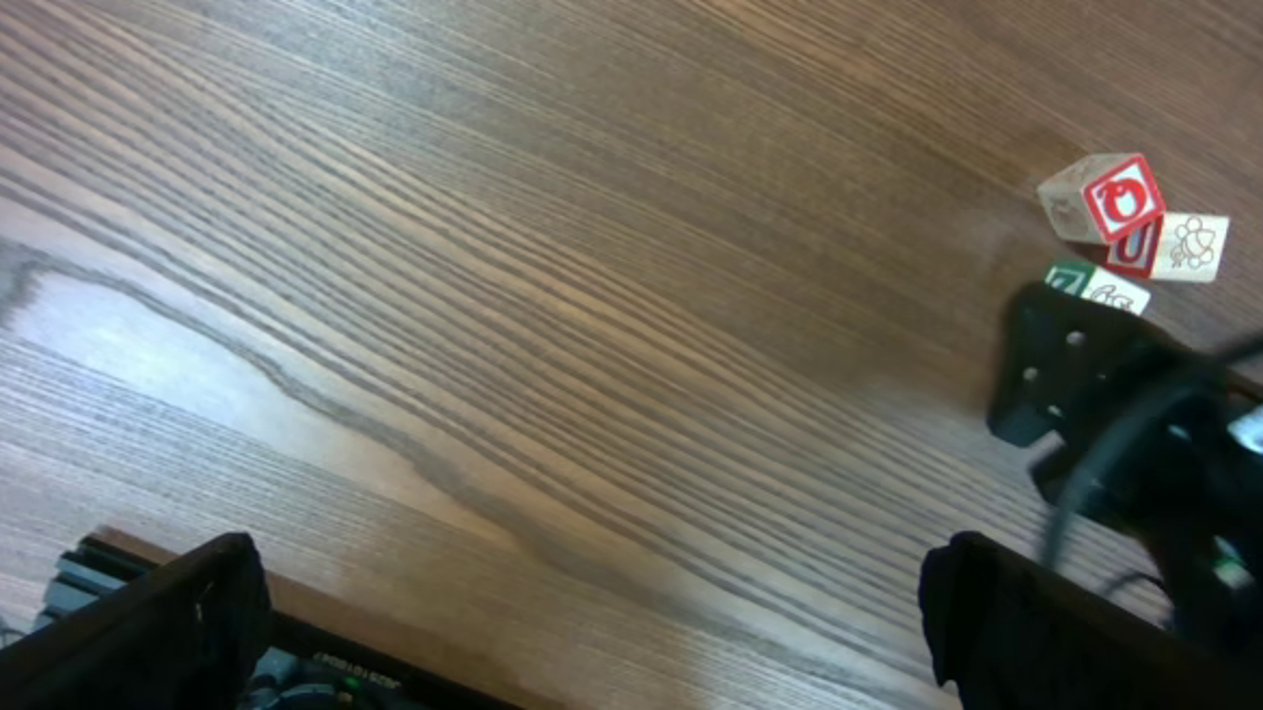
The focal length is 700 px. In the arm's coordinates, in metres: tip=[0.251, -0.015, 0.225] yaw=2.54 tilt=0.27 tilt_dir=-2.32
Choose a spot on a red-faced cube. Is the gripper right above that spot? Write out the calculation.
Red-faced cube: at (1102, 199)
Spot straight below the gripper: (585, 300)
Gap right in the image ≈ 0.224 m
Gap up in the image ≈ 0.050 m
Image right, in the arm's axes = (cos(yaw), sin(yaw)) = (cos(2.54), sin(2.54)) = (-0.824, 0.566)
Image up, in the arm's axes = (-sin(yaw), cos(yaw)) = (-0.566, -0.824)
Move = gap right × image right + gap up × image up = 0.224 × (-0.824, 0.566) + 0.050 × (-0.566, -0.824) = (-0.213, 0.086) m
New position = tip + move = (0.251, -0.015) + (-0.213, 0.086) = (0.038, 0.071) m
Length of the move = √((-0.213)² + 0.086²) = 0.230 m
Lined up (within 0.02 m)? 0.230 ≥ 0.02, so no
